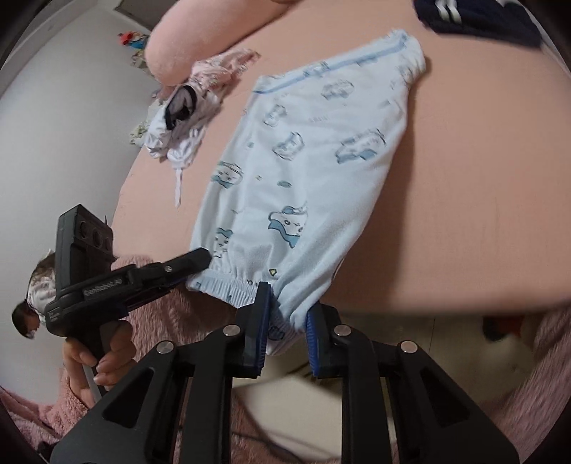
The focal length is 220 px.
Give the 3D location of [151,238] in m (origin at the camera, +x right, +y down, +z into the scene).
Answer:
(-0.281, 0.007, 0.407)

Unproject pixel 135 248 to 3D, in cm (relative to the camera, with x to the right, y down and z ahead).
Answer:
(-37.9, 3.5, 46.8)

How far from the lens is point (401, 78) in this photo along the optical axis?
0.16m

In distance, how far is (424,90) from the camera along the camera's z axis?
0.505 ft

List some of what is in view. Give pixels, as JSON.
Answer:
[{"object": "pale blue shorts", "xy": [306, 178]}]

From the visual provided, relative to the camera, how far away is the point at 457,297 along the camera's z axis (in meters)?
0.10

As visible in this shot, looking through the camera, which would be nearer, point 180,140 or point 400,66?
point 400,66

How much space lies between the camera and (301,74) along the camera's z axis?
236 millimetres

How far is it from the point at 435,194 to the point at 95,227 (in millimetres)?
313

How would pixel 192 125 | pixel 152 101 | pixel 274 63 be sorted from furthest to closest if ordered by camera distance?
pixel 152 101, pixel 192 125, pixel 274 63

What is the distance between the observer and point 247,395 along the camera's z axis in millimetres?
219

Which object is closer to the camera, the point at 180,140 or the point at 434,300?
the point at 434,300

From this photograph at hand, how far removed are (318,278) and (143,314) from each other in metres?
0.28

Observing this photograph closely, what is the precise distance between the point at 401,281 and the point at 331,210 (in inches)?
2.73

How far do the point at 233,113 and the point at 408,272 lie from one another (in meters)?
0.39

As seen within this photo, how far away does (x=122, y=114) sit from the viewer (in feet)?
5.14

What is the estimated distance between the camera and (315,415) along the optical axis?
16.8 centimetres

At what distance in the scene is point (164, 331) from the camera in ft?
0.88
